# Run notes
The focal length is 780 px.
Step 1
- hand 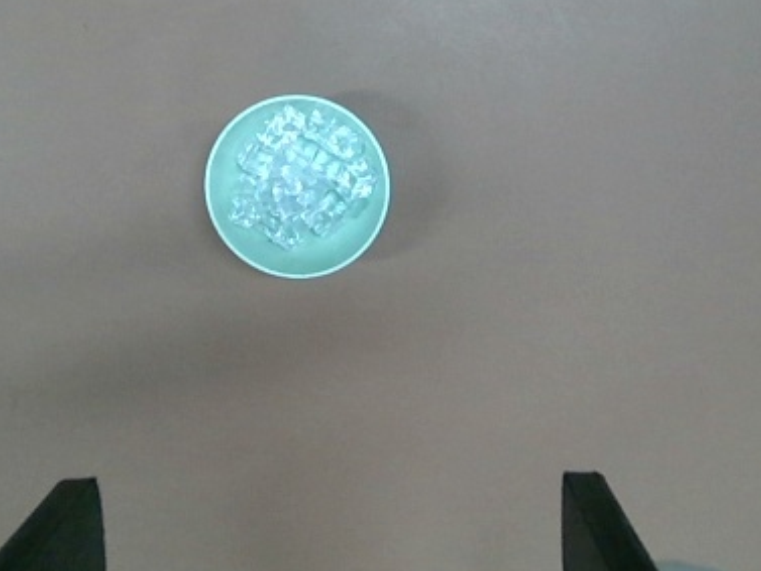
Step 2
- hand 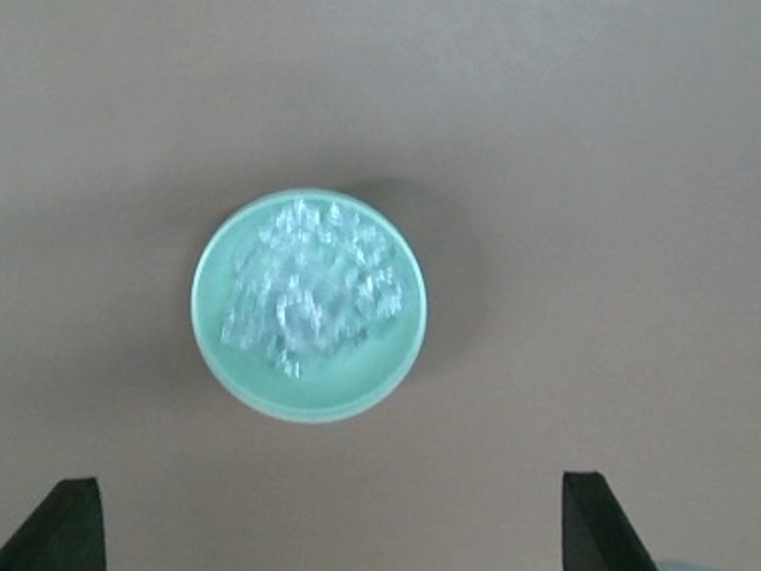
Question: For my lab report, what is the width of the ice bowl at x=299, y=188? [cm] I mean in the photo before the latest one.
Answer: 13.7 centimeters wide.

